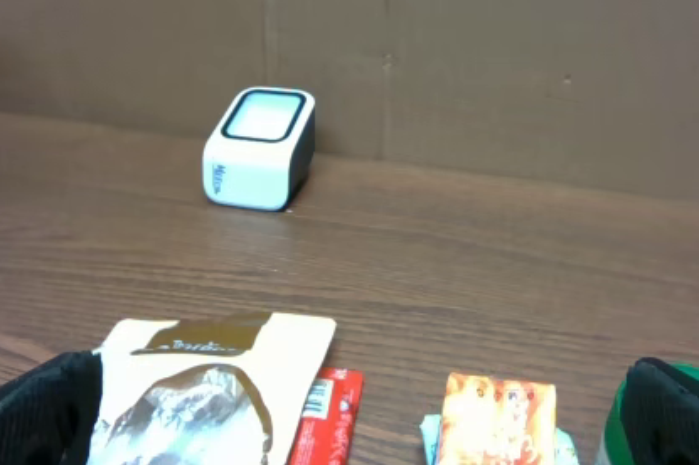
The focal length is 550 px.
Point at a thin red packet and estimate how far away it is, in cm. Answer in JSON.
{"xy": [325, 430], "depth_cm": 29.2}
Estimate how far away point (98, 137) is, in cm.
70.9
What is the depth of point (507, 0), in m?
0.548
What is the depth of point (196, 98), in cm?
70.2
